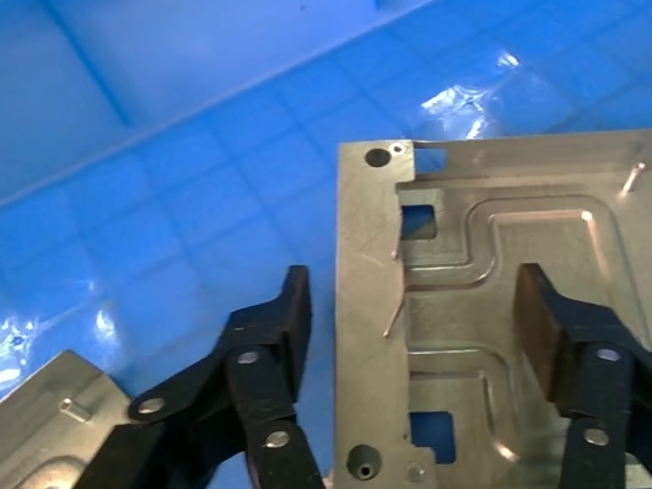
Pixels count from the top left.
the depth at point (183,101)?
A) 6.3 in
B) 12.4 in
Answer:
B) 12.4 in
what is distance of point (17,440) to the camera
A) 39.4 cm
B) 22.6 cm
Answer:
B) 22.6 cm
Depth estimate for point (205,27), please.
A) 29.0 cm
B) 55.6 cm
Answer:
A) 29.0 cm
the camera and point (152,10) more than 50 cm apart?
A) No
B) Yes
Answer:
A) No
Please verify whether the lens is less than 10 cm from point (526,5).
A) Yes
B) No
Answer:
B) No
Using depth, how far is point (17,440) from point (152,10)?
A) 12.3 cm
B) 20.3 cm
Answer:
B) 20.3 cm
